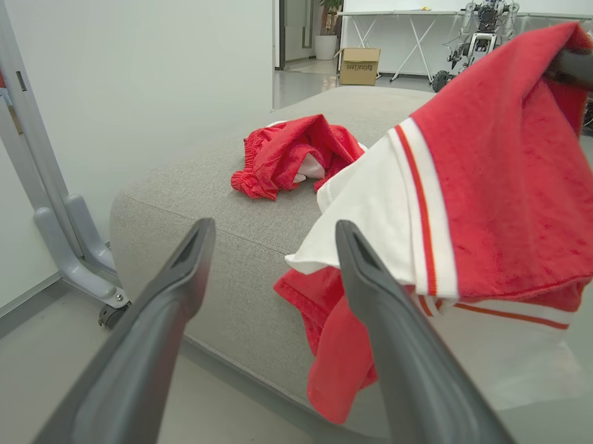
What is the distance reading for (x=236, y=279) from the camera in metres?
0.370

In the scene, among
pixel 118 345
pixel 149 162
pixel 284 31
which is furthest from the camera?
pixel 284 31

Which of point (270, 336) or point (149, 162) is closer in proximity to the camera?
point (270, 336)

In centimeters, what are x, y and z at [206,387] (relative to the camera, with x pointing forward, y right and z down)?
(53.5, -16.0, 29.7)

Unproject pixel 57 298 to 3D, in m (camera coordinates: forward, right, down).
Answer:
(0.667, -0.567, 0.184)

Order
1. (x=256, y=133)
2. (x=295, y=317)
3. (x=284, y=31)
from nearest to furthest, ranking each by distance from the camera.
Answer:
(x=295, y=317)
(x=256, y=133)
(x=284, y=31)

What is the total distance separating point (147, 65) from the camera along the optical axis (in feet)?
2.345

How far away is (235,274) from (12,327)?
60.8 cm

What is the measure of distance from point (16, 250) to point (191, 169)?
1.401 feet

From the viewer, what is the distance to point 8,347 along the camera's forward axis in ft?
1.823

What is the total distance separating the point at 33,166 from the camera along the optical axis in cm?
54.1

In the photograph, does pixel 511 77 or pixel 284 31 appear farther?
pixel 284 31

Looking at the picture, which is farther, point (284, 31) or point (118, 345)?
point (284, 31)

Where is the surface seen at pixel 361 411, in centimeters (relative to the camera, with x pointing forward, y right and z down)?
(35.9, 7.5, 21.8)

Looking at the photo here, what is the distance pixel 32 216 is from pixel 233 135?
0.447 metres

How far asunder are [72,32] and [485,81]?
735 millimetres

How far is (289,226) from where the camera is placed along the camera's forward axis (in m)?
0.370

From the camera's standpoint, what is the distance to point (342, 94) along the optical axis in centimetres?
99.9

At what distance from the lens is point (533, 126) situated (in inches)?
5.42

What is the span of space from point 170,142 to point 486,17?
3.094 meters

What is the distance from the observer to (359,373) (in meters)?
0.199

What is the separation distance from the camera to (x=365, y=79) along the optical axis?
332.2 cm

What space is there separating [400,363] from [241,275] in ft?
1.037
